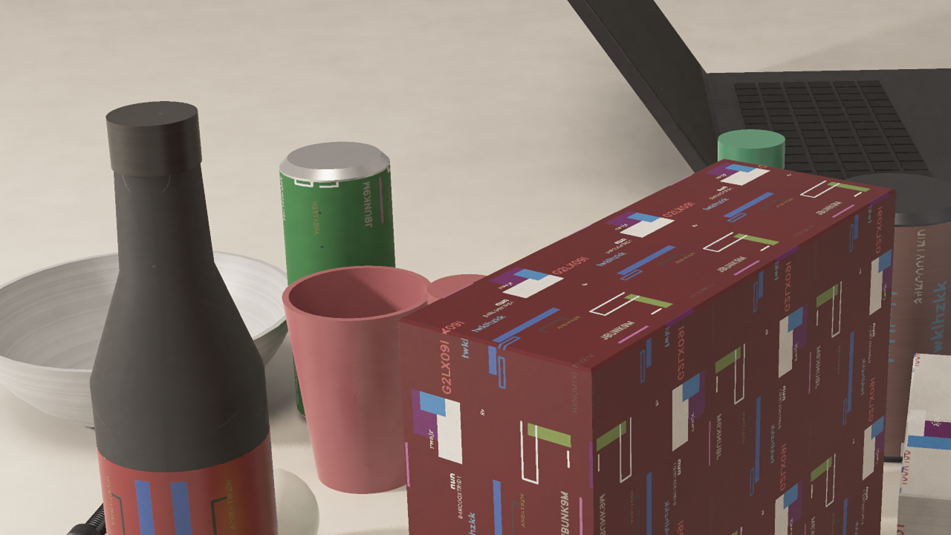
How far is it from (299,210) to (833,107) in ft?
2.01

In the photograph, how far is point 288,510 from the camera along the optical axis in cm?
77.5

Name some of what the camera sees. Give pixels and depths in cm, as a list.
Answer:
- bottle (175, 351): 62.0 cm

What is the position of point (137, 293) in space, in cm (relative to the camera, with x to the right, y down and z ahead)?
(-11.2, 0.8, 62.1)

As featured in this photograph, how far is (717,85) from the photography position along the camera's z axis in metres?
1.45

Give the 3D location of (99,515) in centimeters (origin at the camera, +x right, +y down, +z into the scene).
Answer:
(-16.4, 10.8, 82.2)

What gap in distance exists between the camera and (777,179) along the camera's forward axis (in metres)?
0.59

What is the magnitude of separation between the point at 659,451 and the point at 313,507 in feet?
1.06

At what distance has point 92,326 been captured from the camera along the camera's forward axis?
1.01 meters

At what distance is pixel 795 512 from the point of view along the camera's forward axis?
56.4 centimetres

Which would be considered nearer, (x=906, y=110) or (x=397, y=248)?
(x=397, y=248)

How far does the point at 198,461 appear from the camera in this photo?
62.8 centimetres

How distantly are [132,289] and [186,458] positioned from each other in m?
0.06

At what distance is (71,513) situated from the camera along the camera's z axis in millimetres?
850

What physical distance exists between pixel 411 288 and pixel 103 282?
228 millimetres

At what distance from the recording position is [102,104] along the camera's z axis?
59.40 inches

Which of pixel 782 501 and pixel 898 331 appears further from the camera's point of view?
pixel 898 331

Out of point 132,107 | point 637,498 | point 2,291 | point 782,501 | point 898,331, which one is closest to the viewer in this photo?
point 637,498
